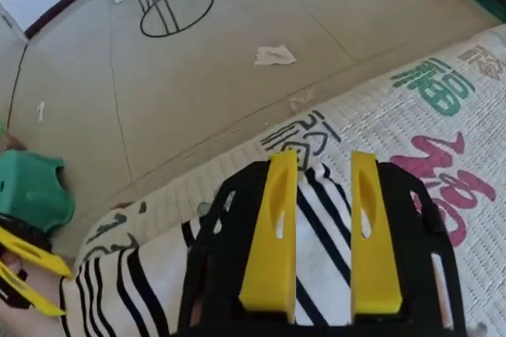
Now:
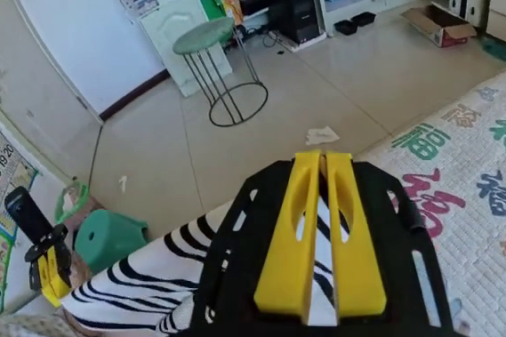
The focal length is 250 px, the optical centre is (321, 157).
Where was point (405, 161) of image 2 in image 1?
[415, 112]
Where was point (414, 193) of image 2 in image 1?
[431, 171]
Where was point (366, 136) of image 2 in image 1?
[329, 62]
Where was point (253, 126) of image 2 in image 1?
[192, 38]
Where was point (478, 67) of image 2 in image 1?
[462, 12]
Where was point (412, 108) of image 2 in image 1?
[386, 40]
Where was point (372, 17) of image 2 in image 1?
out of view
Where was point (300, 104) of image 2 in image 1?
[251, 16]
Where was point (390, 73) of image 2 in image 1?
out of view
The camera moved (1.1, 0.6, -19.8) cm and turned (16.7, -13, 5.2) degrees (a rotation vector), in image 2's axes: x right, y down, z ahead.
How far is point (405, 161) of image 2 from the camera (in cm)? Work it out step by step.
Same point in image 1: (415, 112)
Lens distortion: small
Corrected for the turn = (415, 112) rotated by (-16.7, 13, -5.2) degrees = (483, 173)
Parallax in x = 483 - 405 = 78 px
Pixels from centre = 483 - 321 = 162 px
Depth = (focal length * move right - pixels from centre * move ahead) / parallax = (250 * 1.1 - 162 * (-19.8)) / 78 = (275 - (-3207.6)) / 78 = 3482.6 / 78 = 44.6 cm
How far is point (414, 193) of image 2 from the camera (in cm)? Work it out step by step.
Same point in image 1: (431, 171)
Lens distortion: too large to triangulate
Depth by eye: about 39.7 cm
